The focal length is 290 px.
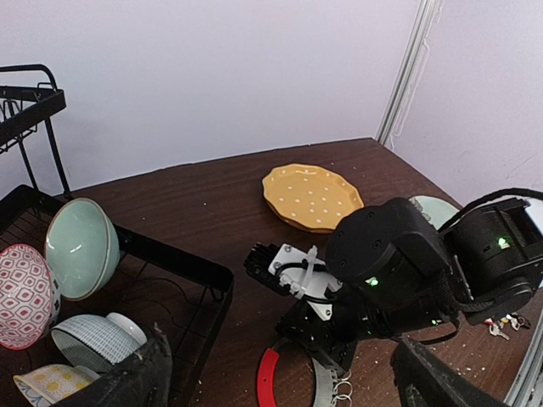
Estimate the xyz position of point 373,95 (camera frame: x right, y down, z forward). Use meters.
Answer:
(0.275, -0.342, 0.760)

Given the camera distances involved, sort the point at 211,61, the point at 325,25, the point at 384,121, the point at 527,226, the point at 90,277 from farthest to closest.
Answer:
1. the point at 384,121
2. the point at 325,25
3. the point at 211,61
4. the point at 90,277
5. the point at 527,226

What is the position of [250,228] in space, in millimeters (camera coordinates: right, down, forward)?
(-48, 27, 468)

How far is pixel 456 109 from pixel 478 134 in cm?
9.6

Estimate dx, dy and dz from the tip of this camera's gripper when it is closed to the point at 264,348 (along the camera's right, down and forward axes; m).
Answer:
(-0.020, 0.112, 0.224)

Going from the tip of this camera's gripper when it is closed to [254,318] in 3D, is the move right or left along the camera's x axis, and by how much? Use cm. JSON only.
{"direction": "left", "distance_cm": 3.3}

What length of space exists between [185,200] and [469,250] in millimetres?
440

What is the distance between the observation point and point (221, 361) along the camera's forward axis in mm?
295

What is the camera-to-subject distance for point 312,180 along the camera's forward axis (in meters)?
0.592

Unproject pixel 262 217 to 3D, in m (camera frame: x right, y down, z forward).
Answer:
(-0.030, 0.010, 0.493)

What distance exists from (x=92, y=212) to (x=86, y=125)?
23.1 centimetres

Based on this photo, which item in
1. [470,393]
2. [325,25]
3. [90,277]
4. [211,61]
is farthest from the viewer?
[325,25]

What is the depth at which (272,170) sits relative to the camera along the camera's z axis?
56.9 centimetres

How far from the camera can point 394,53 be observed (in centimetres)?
69.3

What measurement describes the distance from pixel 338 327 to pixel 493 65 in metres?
0.746

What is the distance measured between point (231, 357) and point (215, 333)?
43mm

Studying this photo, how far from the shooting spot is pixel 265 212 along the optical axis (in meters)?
0.504

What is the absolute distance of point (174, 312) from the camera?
32.2 cm

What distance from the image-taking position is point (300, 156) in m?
0.684

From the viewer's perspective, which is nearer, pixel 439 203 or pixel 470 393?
pixel 470 393

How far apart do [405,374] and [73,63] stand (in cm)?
53.6

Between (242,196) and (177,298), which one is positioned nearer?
(177,298)

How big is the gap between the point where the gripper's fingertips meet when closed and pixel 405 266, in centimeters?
11.0

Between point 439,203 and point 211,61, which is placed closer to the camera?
point 211,61

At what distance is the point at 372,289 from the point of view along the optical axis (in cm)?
17.0

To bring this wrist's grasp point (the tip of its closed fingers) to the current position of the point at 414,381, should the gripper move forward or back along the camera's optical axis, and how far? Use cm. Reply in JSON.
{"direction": "back", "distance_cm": 1.8}

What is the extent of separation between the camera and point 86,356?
192mm
